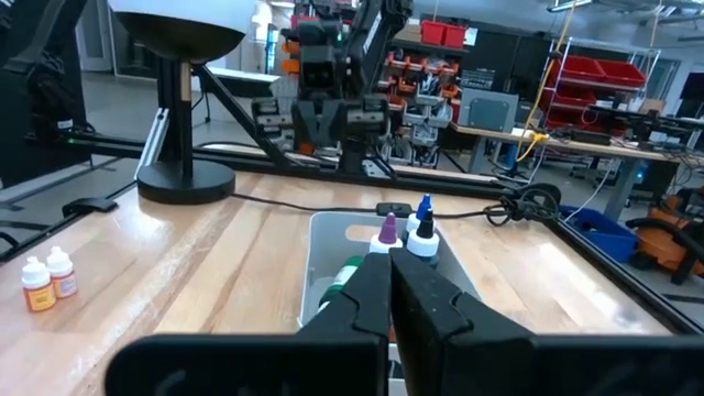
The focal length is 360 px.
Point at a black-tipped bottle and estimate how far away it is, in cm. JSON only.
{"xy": [424, 240], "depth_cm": 31.6}
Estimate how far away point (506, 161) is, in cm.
335.7
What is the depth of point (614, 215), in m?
2.651
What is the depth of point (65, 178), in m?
2.560
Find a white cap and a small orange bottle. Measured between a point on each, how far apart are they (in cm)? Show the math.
White cap: pixel (35, 273), depth ≈ 30.0 cm
Small orange bottle: pixel (40, 298), depth ≈ 30.6 cm
Gap in the image plane ≈ 2.3 cm
Depth gap = 30.6 − 30.0 = 0.6 cm
Distance = √(gap in the image plane² + depth gap²) = √(2.3² + 0.6²) = 2.4 cm
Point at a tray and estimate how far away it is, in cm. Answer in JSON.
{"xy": [333, 248], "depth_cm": 39.7}
